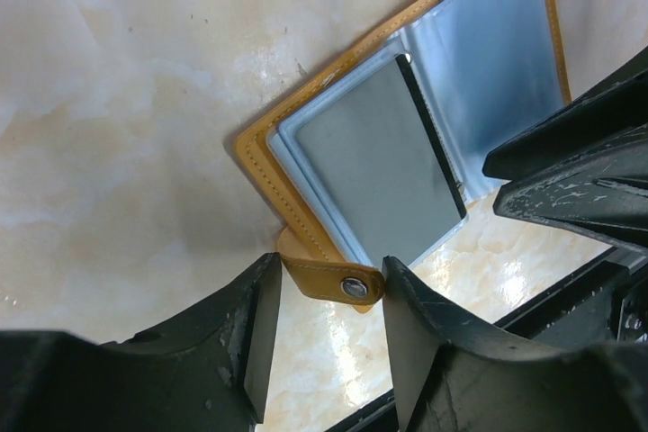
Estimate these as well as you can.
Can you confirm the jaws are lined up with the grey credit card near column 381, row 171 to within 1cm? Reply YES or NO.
NO

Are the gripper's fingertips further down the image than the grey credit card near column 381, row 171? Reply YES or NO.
YES

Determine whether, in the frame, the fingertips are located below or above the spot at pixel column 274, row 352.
above

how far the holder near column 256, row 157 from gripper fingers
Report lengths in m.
0.049m

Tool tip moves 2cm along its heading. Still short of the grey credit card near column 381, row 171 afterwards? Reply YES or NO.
YES

